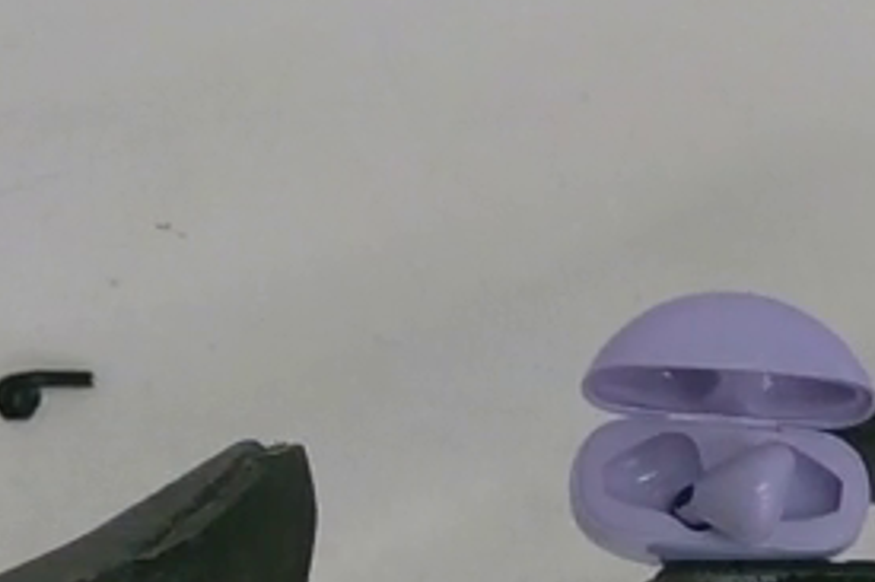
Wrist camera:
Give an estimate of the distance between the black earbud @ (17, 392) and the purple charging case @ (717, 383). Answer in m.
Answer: Roughly 0.313 metres.
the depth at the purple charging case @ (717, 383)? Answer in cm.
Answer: Roughly 19.9 centimetres.
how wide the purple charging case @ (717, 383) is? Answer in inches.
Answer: Roughly 1.6 inches.
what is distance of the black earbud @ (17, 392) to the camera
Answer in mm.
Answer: Roughly 424 millimetres.
